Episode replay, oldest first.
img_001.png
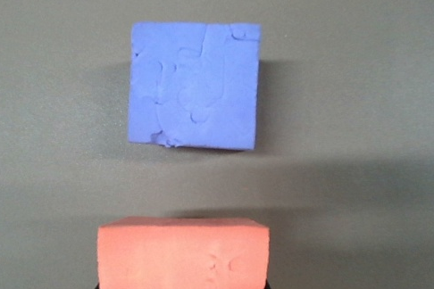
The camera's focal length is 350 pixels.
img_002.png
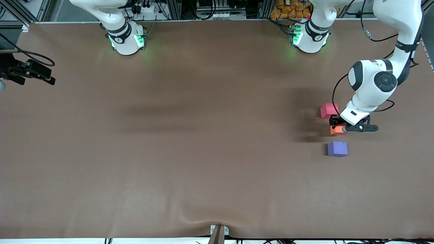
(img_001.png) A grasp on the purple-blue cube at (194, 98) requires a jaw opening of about 6.1 centimetres.
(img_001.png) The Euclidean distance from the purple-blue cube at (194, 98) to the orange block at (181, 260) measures 7.7 centimetres.
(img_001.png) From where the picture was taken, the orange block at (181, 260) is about 12.7 centimetres away.
